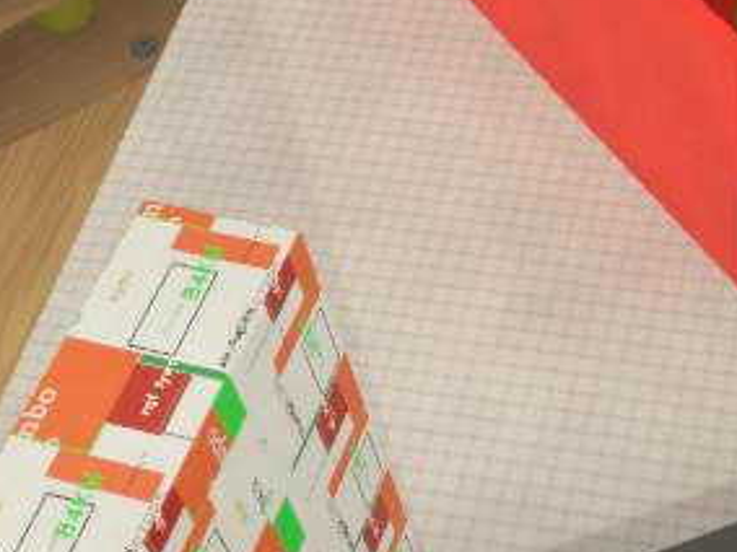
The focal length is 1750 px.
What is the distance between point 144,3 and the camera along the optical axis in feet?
7.638

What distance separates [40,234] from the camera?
7.063ft

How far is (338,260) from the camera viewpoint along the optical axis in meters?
0.899

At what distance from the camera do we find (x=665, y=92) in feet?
2.598

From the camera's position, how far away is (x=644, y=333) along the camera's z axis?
83.9 cm
